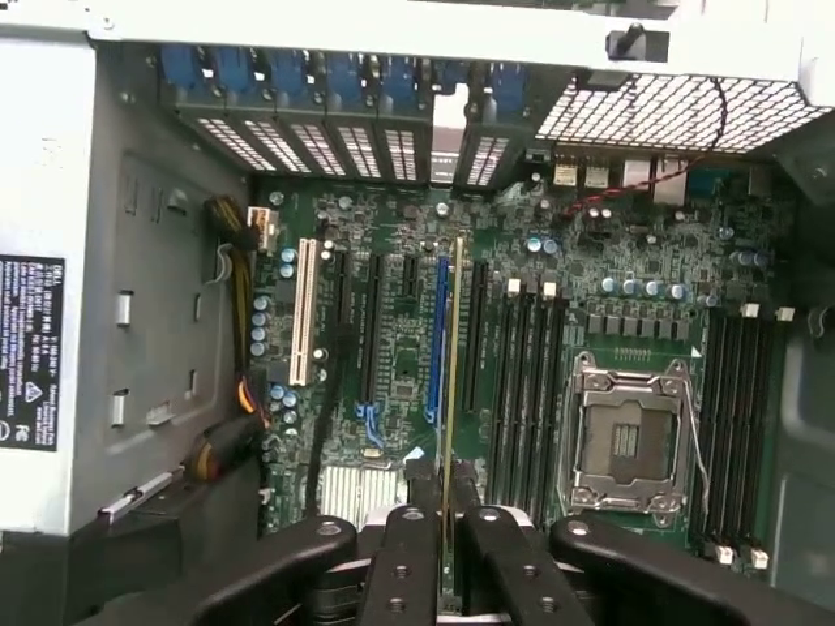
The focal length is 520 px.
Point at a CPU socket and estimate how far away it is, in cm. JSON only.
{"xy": [630, 417], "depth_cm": 30.8}
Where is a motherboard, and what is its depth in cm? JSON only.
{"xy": [572, 344], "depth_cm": 31.0}
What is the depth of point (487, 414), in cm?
31.2
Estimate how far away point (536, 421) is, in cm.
31.0
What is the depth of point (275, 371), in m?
0.312
